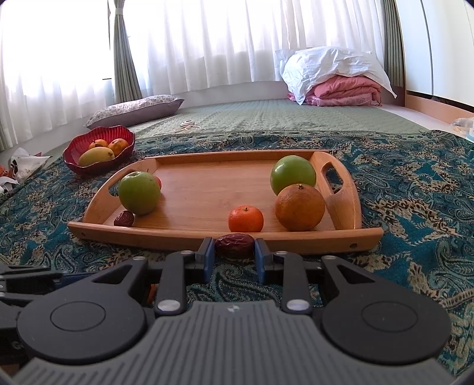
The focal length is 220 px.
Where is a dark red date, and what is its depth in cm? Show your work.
Position in the image: (235, 245)
Endpoints: (233, 259), (235, 233)
Apparent span = sqrt((235 - 233)^2 + (259 - 233)^2) = 26 px
Actual span: about 1.6 cm
Distance from the camera = focal length * actual span / apparent span = 220 * 1.6 / 26 = 13.5 cm
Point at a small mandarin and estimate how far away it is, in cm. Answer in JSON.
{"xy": [246, 219], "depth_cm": 21.5}
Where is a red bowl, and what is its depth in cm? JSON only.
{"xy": [91, 169], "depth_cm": 45.9}
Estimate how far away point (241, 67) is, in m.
1.517
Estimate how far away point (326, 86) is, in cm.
115.4
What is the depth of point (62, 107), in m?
1.018
